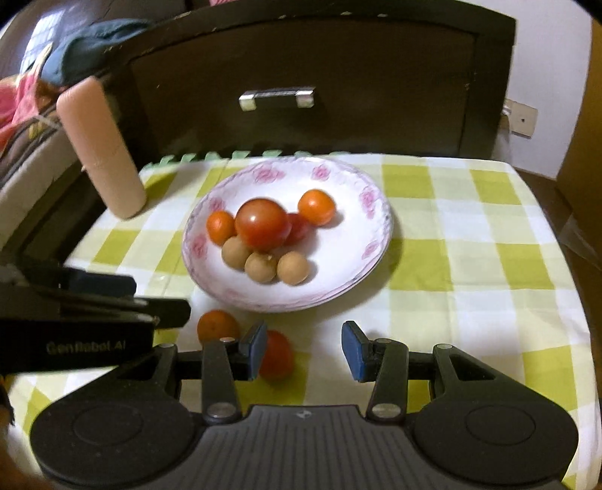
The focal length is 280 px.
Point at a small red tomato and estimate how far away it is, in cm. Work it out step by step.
Position in the image: (300, 225)
Endpoints: (296, 243), (300, 214)
Size in pixels = √((300 - 296)² + (243 - 214)²) = 29 px
Actual size ≈ 2.5 cm
Depth = focal length × actual size / size in pixels = 280 × 2.5 / 29 = 24.1 cm
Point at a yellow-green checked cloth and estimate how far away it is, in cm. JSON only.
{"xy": [477, 276], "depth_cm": 20.7}
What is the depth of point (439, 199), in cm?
26.5
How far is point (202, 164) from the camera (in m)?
0.36
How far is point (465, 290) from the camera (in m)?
0.20
